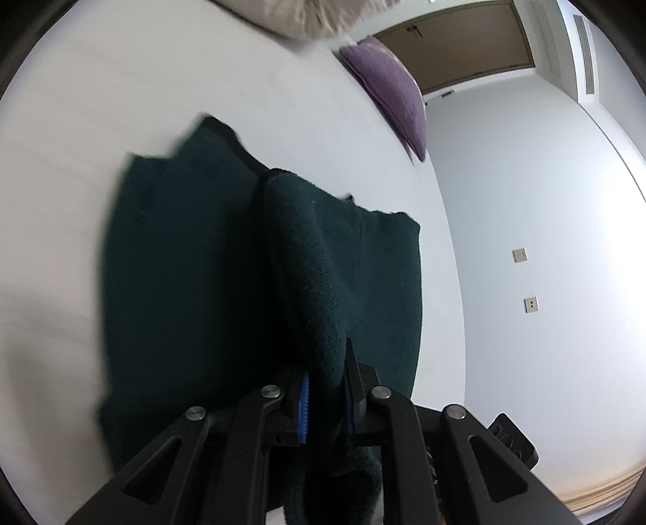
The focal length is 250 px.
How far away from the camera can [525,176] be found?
1261 mm

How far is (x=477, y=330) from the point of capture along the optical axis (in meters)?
1.35

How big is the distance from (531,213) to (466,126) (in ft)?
3.60

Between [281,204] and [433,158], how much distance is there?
2.29 meters

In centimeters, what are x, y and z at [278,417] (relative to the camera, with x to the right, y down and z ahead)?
(-1.5, 4.6, 7.3)

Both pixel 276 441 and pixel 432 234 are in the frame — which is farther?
pixel 432 234

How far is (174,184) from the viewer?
116mm

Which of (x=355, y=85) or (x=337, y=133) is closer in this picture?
(x=337, y=133)

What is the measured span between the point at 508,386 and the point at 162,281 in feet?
5.72

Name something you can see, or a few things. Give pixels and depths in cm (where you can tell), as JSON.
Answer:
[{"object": "garment", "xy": [323, 259]}, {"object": "white wall", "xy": [525, 242], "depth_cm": 121.7}]

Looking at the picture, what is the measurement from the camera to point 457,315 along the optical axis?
2.301 ft

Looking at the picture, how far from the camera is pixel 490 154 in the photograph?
1489 mm

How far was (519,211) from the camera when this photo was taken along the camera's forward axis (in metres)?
1.27

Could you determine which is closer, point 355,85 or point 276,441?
point 276,441

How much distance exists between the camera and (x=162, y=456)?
0.05 metres

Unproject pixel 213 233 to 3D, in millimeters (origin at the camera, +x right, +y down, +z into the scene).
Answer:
(-63, -27, 132)

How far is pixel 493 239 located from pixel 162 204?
179.9 centimetres

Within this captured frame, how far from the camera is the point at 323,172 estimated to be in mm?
268
